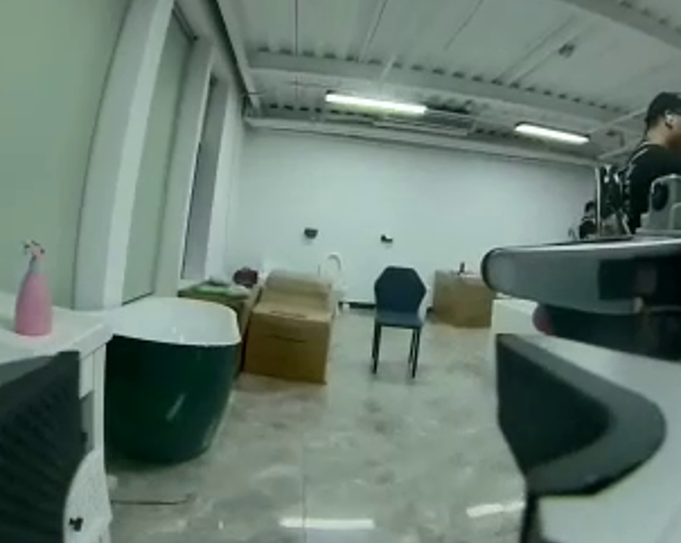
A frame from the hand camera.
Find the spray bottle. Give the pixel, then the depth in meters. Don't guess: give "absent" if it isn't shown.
(30,294), 0.54 m
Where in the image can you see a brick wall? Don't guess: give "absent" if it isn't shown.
absent
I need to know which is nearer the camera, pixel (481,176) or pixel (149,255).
Pixel (149,255).
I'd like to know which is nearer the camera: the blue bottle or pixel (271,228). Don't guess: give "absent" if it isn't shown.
absent
